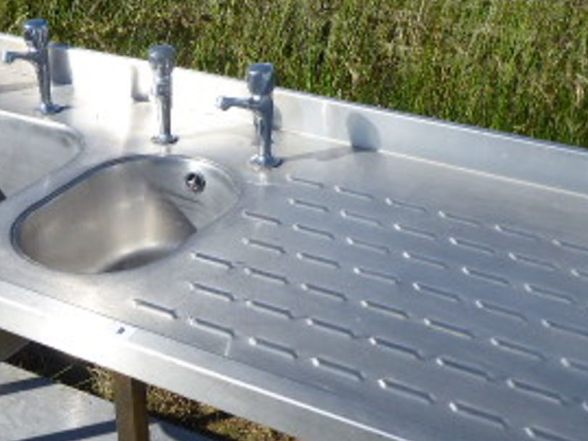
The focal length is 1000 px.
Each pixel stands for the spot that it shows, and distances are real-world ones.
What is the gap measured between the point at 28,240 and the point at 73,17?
2307mm

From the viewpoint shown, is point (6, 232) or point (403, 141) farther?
point (403, 141)

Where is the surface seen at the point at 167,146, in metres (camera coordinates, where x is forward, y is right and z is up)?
(1.91, -0.24, 0.14)

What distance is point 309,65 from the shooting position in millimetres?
3404

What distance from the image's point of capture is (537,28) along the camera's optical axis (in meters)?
3.30

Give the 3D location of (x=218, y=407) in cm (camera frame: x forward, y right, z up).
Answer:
(125, -10, -24)

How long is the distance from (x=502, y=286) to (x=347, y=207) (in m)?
0.32

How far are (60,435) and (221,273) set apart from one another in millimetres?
1086

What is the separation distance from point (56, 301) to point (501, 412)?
2.02 feet

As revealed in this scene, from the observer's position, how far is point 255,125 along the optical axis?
1883 mm

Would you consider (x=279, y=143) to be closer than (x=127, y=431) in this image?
No

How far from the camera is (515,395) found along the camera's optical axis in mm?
1273

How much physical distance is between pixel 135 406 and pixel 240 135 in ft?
2.25

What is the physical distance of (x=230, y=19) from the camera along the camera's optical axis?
3581mm

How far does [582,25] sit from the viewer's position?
328 cm

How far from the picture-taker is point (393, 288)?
1.49m

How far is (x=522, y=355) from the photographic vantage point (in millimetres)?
1353

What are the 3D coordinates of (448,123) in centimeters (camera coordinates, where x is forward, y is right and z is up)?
(183, 27, 17)

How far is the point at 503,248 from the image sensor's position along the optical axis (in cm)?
160

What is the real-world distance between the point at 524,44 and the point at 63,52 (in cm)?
160

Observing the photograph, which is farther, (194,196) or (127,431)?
(194,196)
